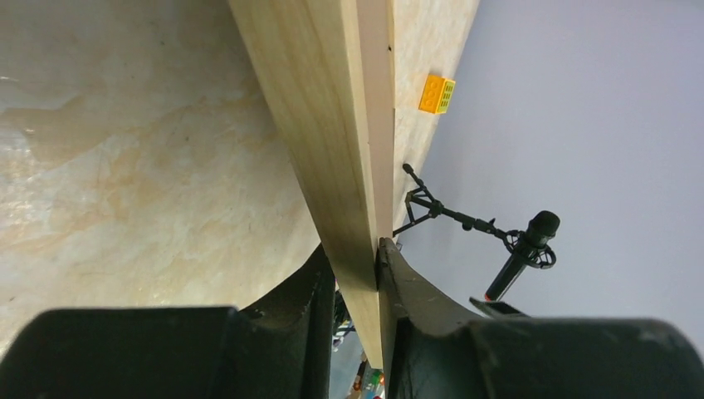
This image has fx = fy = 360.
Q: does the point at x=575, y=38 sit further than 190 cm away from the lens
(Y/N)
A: N.
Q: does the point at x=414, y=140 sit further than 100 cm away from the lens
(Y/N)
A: N.
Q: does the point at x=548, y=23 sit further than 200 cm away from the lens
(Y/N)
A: N.
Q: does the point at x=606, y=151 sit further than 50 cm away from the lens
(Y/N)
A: Y.
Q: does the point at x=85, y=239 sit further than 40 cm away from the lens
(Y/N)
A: N.
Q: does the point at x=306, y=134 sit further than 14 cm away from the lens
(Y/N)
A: N.
